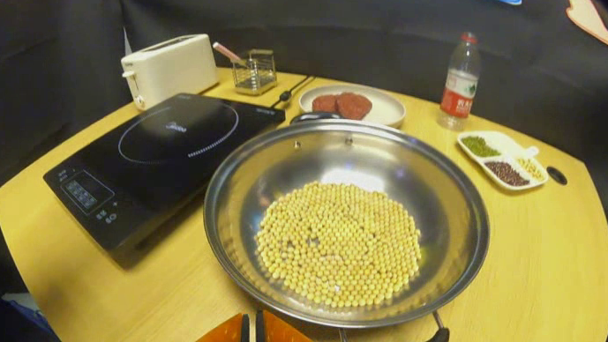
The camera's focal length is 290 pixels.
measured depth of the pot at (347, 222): 0.30 meters
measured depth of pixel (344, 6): 0.57 meters
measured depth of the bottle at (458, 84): 0.45 meters
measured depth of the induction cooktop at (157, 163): 0.33 meters
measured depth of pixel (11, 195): 0.33 meters
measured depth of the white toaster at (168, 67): 0.52 meters
